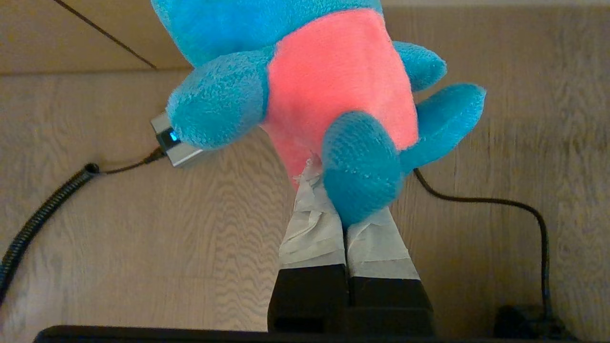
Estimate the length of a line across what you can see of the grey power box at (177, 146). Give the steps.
Physical size ~ 10.5 cm
Endpoints: (150, 122), (193, 161)
Apparent size = sqrt((193 - 150)**2 + (161 - 122)**2) = 58 px
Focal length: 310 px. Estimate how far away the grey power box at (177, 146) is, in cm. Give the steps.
Depth = focal length * physical size / apparent size = 310 * 10.5 / 58 = 56.1 cm
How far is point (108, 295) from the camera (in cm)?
62.5
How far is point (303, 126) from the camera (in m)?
0.129
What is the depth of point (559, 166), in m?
0.584
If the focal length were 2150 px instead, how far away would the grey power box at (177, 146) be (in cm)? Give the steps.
Depth = focal length * physical size / apparent size = 2150 * 10.5 / 58 = 389.2 cm
